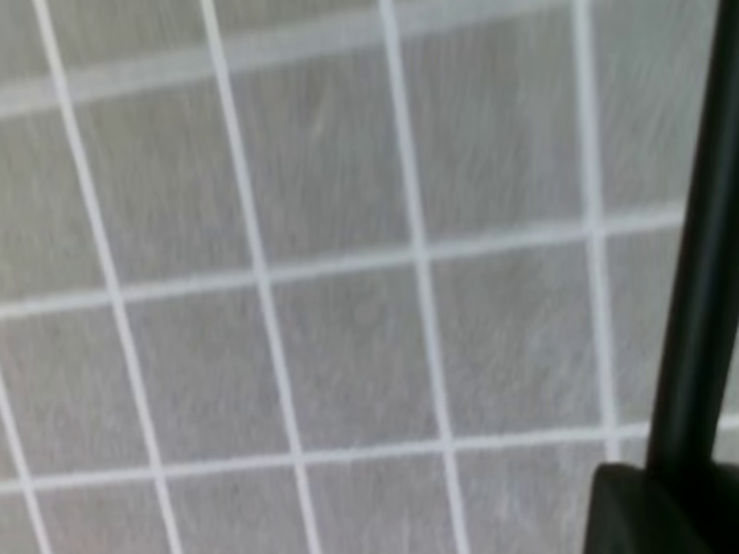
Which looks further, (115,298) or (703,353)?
(115,298)

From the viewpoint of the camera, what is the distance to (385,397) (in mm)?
201

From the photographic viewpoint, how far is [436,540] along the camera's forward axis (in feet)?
0.69

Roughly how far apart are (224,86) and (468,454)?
0.352 feet

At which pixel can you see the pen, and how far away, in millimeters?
(718,225), 89 millimeters

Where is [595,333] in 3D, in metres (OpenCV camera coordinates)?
(0.053, 0.013, 0.190)

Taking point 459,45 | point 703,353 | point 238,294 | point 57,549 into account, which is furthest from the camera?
point 57,549

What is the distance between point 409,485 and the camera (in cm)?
20.6

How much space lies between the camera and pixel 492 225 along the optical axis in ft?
0.62

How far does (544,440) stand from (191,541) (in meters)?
0.10

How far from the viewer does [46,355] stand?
0.21m

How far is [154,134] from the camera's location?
19.4cm

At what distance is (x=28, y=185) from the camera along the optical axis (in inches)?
7.95

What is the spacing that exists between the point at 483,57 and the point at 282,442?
0.350ft

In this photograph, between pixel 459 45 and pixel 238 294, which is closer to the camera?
pixel 459 45

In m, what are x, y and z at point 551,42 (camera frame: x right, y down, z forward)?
(0.039, -0.050, 0.177)

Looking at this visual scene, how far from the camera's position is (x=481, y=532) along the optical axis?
20.6cm

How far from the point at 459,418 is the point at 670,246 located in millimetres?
63
